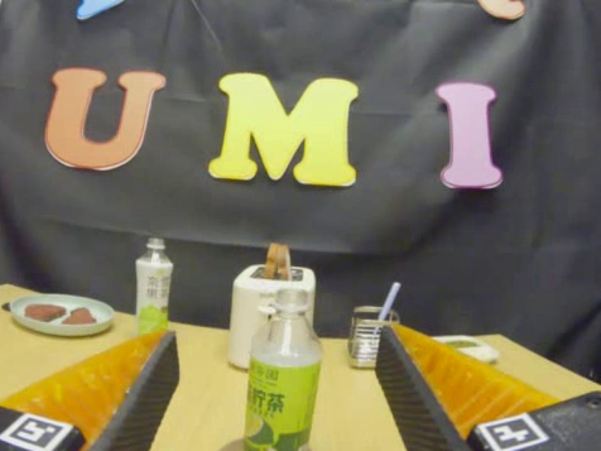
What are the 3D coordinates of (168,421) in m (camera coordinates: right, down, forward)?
(-0.147, 0.269, 0.404)

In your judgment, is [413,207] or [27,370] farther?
[413,207]

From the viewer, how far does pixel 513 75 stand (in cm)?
85.0

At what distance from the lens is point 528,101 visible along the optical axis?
0.85 m

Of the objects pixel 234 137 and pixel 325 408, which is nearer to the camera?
pixel 325 408

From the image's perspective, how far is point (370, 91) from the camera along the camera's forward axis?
911 mm

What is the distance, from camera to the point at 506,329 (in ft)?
2.82

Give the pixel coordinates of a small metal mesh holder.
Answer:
(365, 335)

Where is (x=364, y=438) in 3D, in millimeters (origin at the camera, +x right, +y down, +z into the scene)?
(74, 285, 401)

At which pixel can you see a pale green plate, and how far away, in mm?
(62, 315), 664 mm

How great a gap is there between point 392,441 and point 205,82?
0.91 meters

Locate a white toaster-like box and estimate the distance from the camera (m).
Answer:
(256, 307), 0.594 m

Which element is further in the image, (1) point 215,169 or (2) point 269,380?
(1) point 215,169

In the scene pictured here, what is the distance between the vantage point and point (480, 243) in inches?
34.71

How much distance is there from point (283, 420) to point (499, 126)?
34.12 inches

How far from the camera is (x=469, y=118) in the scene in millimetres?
881

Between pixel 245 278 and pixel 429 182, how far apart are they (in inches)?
19.67

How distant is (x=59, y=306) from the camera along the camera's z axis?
70.6cm

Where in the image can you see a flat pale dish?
[467, 348]

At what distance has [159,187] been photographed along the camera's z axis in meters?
0.89

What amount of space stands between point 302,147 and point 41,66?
0.77 metres
